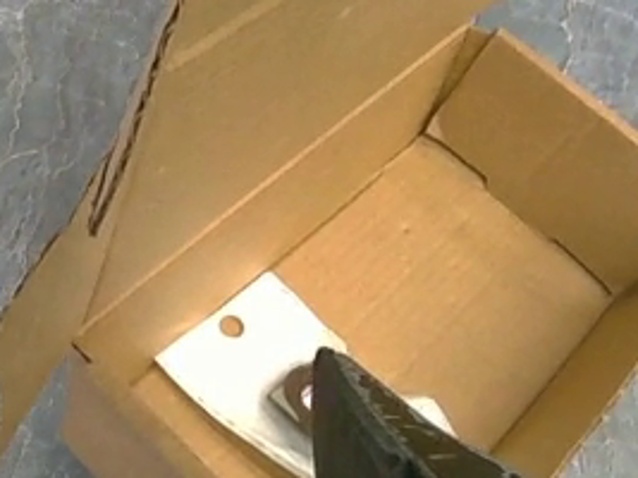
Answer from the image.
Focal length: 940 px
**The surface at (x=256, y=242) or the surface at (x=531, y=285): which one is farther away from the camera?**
surface at (x=531, y=285)

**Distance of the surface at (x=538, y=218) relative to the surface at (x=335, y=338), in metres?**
0.088

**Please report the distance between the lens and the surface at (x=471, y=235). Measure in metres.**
0.332

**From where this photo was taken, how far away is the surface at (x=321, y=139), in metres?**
0.246

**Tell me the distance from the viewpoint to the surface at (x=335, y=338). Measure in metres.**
0.294

